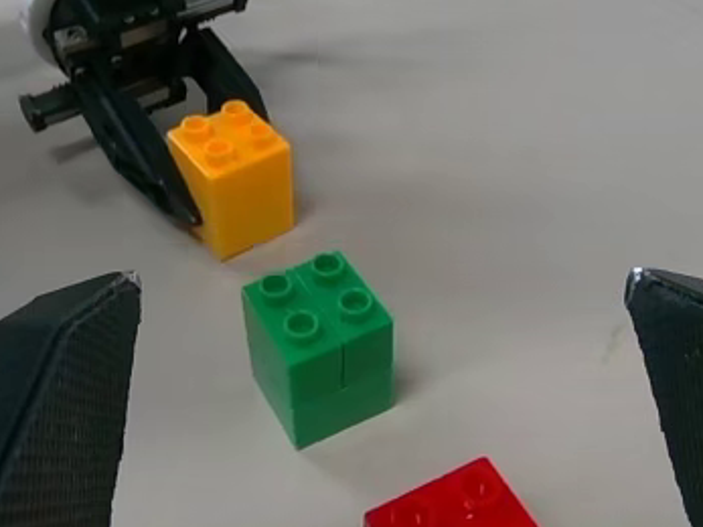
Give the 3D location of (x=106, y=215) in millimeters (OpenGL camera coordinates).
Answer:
(-88, 17, -284)

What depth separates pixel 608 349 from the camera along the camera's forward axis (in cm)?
23.2

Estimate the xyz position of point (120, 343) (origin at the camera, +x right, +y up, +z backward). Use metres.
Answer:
(-0.027, -0.009, -0.092)

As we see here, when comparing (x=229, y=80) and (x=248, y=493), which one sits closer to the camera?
(x=248, y=493)

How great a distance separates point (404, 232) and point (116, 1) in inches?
5.00

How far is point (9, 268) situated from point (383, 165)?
138 mm

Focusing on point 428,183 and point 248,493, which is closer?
point 248,493

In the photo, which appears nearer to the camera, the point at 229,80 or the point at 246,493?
the point at 246,493

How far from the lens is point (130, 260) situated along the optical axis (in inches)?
10.51

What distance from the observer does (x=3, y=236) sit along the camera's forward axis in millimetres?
278

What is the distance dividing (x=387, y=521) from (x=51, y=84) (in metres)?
0.27

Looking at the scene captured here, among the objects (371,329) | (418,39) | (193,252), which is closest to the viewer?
(371,329)

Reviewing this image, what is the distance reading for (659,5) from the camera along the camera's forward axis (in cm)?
39.1

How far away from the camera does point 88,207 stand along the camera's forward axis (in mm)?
289

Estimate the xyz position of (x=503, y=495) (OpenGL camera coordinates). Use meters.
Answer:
(0.030, -0.046, -0.163)

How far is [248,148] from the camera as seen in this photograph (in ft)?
0.82

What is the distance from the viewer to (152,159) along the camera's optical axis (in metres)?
0.26

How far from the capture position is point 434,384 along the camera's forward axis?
0.23 meters

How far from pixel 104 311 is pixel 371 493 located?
132mm

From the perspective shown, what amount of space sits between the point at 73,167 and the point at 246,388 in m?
0.13

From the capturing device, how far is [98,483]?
0.08 metres

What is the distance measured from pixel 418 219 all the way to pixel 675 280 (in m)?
0.18

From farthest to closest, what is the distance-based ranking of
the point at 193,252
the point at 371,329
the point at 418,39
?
the point at 418,39 → the point at 193,252 → the point at 371,329
